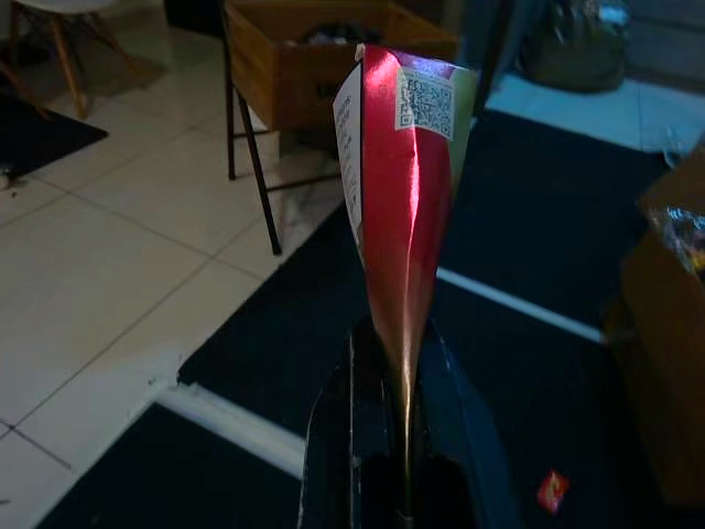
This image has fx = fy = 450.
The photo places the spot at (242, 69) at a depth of 103.4 centimetres.
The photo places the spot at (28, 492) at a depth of 81.1 centimetres.
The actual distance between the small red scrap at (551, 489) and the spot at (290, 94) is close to 90.3 centimetres.
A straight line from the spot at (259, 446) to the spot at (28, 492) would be 41.7 centimetres long.
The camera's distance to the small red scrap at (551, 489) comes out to 80.8 centimetres.
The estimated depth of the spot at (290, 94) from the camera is 92.0 centimetres.
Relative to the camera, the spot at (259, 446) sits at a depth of 83.0 centimetres.
